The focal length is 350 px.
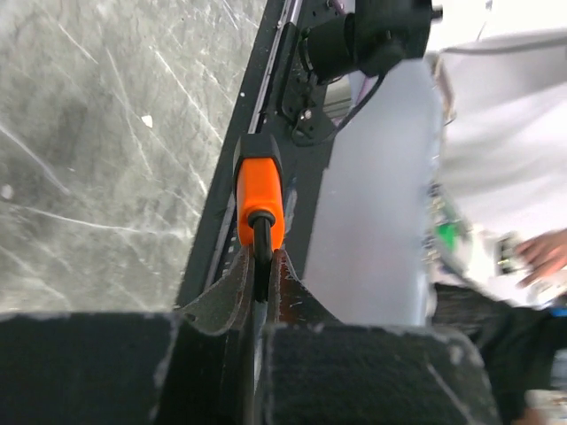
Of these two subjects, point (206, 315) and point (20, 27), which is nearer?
point (206, 315)

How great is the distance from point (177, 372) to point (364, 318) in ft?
1.700

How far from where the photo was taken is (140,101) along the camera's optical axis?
0.265m

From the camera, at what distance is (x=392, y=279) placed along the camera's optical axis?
59.9 centimetres

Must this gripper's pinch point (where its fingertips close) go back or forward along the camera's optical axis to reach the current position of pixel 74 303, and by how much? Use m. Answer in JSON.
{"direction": "forward", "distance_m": 0.078}

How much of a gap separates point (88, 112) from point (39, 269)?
10.8 centimetres

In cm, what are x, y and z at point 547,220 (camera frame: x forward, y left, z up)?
(163.2, -126.0, -2.5)

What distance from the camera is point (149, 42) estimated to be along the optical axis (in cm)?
27.1

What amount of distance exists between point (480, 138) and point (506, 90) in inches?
9.33

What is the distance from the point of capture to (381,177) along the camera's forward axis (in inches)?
22.56

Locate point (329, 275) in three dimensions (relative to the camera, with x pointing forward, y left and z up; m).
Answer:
(0.448, -0.060, -0.079)

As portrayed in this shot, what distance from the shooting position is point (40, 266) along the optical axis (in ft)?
0.698

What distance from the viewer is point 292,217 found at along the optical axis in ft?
1.290

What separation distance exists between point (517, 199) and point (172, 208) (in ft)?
5.376

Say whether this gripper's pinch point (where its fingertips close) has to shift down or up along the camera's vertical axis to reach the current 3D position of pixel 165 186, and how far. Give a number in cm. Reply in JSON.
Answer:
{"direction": "up", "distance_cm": 4.1}

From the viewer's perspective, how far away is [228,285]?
0.326ft

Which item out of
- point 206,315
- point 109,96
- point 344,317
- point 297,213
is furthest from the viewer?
point 344,317

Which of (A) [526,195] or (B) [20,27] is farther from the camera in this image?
(A) [526,195]

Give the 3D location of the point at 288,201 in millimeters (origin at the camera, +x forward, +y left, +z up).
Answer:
(387, -7, 15)

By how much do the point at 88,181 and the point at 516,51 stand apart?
3.145 feet

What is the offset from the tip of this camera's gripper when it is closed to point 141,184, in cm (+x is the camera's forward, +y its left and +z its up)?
(11.5, 10.2, 4.1)

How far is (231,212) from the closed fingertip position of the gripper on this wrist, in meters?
0.194

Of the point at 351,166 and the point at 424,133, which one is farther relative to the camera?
the point at 424,133

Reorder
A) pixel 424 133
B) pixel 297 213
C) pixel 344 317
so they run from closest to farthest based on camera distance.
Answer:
pixel 297 213 < pixel 344 317 < pixel 424 133

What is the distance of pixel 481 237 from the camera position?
91.6cm

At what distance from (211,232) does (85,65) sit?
0.161 meters

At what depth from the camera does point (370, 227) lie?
538 mm
